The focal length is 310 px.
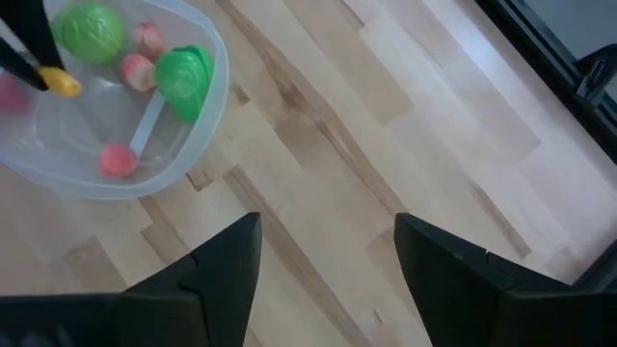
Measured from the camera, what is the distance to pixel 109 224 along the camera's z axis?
271mm

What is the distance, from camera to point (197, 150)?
28.5 cm

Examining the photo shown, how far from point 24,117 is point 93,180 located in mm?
83

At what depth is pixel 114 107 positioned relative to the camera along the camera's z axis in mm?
284

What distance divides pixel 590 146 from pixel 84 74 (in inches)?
20.14

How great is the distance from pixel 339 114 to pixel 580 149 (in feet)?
0.854

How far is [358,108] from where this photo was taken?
31.4cm

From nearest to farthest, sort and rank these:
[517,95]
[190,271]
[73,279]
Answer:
[190,271], [73,279], [517,95]

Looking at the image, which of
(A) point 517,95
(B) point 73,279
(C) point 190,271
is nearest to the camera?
(C) point 190,271

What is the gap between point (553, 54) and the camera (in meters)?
0.332

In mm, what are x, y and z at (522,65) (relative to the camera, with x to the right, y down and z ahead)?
(236, -120, 343)

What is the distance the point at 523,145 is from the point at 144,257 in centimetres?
38.2

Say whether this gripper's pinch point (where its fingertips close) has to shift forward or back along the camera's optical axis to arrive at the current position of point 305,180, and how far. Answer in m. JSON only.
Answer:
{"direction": "forward", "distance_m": 0.186}

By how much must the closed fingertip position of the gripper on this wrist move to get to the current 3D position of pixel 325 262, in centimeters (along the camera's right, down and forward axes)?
(0.6, 6.0, 17.3)

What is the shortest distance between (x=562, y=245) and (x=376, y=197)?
193 mm

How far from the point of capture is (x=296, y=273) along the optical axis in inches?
10.94

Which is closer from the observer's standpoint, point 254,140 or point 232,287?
point 232,287

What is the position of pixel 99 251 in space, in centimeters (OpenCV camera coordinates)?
(-17.7, 6.5, 26.6)

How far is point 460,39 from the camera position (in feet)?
1.120

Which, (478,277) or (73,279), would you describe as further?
(73,279)

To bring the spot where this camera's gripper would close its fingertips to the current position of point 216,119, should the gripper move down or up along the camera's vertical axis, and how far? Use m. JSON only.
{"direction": "up", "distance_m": 0.068}

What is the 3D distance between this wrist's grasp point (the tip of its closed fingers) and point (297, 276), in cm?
18.4

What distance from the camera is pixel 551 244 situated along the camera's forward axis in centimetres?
30.6

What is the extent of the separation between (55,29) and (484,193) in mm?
404

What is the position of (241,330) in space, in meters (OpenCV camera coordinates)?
(-0.017, 0.041, 0.083)

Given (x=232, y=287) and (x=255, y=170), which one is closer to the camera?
(x=232, y=287)

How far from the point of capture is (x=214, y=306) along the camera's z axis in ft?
0.205
